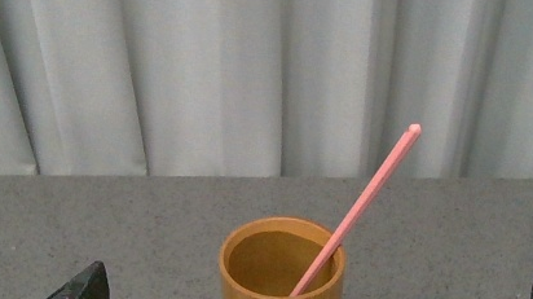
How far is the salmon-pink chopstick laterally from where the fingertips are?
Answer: Around 6.8 centimeters right.
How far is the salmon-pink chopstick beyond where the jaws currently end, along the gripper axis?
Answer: 19.0 centimeters along the approach axis.
